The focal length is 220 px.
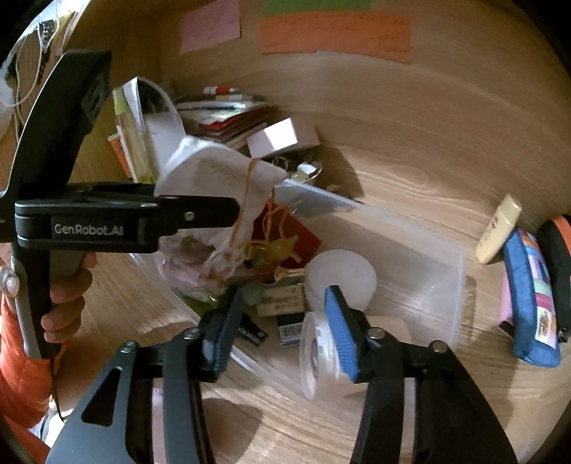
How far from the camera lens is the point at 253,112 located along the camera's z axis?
26.0 cm

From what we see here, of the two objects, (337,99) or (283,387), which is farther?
(337,99)

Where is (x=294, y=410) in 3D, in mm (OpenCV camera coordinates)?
(10, 134, 133)

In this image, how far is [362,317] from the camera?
8.9cm

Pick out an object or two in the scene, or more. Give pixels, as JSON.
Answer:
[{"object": "clear box", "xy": [428, 257]}]

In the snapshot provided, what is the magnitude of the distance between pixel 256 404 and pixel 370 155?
1.025 ft

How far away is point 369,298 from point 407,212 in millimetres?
188

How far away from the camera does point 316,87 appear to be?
0.797 ft

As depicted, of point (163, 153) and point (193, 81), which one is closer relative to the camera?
point (163, 153)

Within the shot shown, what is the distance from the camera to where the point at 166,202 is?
9.3cm

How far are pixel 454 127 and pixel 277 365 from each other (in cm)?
32.0

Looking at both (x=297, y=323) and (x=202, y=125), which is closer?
(x=297, y=323)

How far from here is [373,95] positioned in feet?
0.703

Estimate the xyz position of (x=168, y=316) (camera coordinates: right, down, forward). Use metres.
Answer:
(-0.116, 0.081, 0.196)

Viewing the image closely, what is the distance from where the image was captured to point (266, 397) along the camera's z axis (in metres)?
0.142

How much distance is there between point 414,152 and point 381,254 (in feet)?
0.481

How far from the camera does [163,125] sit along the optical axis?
24.3cm

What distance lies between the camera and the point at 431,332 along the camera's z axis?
0.540 feet
